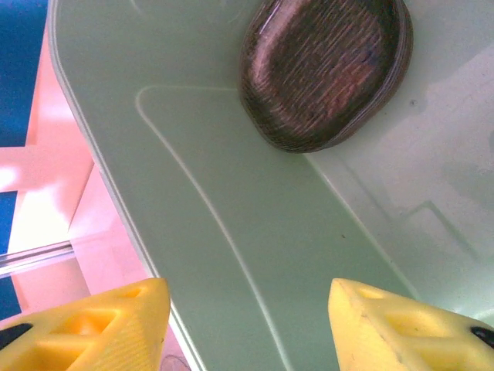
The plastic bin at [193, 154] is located 14.6 cm from the end effector's fingertips.
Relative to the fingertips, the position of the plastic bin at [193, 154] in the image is higher.
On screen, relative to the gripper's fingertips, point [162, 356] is lower.
